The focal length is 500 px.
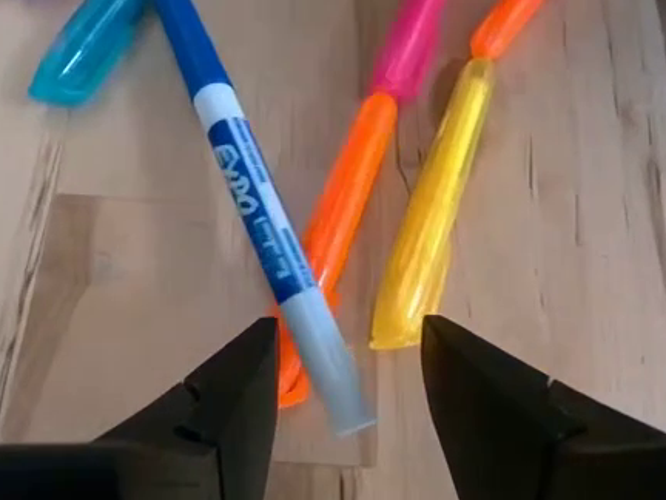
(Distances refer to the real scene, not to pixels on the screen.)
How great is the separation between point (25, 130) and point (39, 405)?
0.078 m

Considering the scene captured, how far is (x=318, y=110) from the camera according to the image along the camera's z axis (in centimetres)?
14.8

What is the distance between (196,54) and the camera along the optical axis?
13.4cm

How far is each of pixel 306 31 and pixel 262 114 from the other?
0.033 meters

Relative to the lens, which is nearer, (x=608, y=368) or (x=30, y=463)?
(x=30, y=463)

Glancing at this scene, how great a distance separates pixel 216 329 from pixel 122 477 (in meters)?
0.093

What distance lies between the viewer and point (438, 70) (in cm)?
15.5

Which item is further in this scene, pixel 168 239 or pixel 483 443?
pixel 168 239

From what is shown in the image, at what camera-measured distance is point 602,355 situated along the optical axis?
5.25 inches

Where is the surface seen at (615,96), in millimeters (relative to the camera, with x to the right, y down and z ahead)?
(87, -47, 158)

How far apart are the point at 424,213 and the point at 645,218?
0.067 meters

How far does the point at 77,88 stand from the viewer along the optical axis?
13.7 cm

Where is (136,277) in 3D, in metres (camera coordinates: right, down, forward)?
(-0.052, 0.007, 0.130)

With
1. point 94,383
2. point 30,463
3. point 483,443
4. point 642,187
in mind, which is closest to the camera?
point 30,463

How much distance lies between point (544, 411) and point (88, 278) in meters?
0.112

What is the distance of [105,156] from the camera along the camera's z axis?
0.139 metres

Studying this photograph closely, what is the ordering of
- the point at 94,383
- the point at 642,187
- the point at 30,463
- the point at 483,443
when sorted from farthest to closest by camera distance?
the point at 642,187 → the point at 94,383 → the point at 483,443 → the point at 30,463

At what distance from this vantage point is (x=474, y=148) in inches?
5.61

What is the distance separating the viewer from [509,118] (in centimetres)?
15.2

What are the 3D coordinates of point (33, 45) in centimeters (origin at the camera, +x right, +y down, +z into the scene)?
(-9.3, -6.3, 14.8)

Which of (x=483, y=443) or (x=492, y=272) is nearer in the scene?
(x=483, y=443)

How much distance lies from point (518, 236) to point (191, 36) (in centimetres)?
10.7

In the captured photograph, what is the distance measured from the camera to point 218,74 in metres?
0.133
